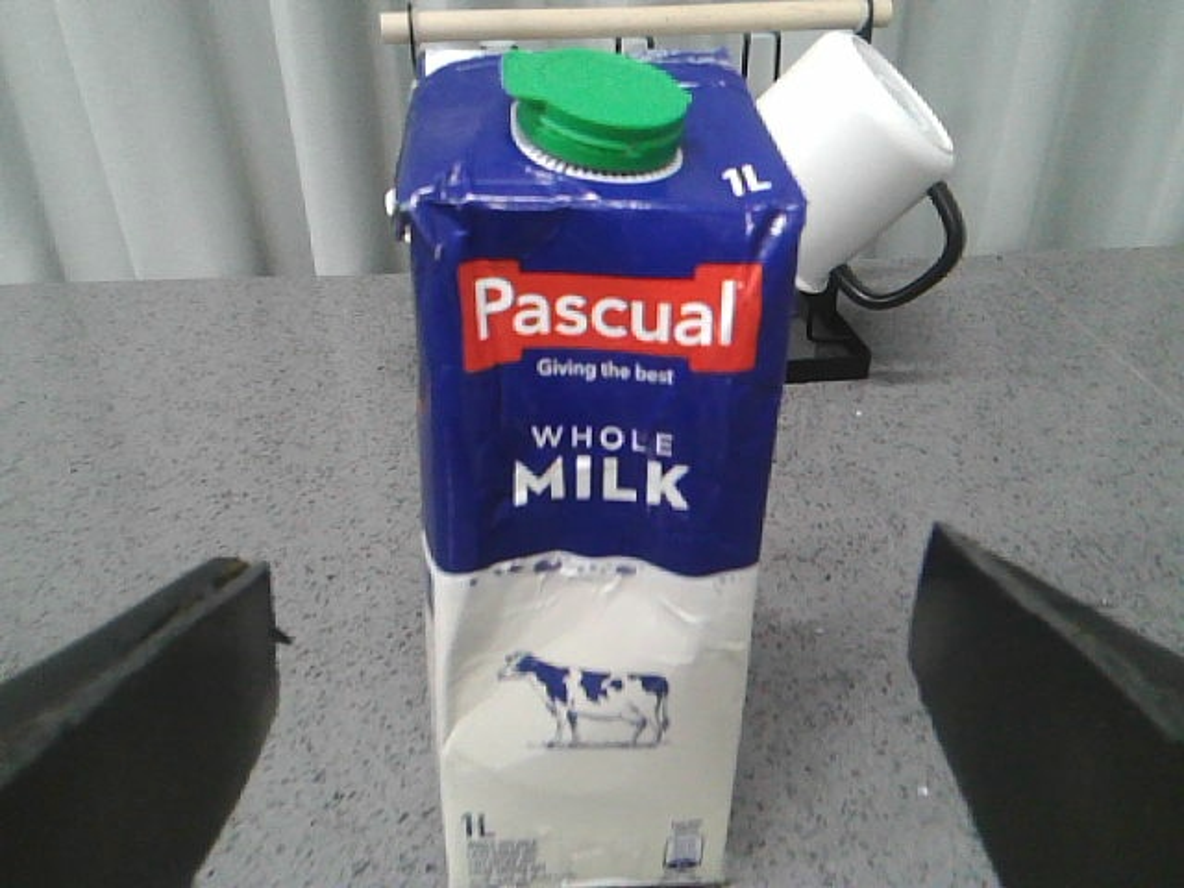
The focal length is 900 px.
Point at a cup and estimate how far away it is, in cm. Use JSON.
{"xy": [861, 139], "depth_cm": 39.1}
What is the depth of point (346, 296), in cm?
58.7
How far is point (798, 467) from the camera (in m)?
0.422
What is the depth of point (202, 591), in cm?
8.5
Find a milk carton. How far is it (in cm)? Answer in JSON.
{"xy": [602, 204], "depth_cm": 15.7}
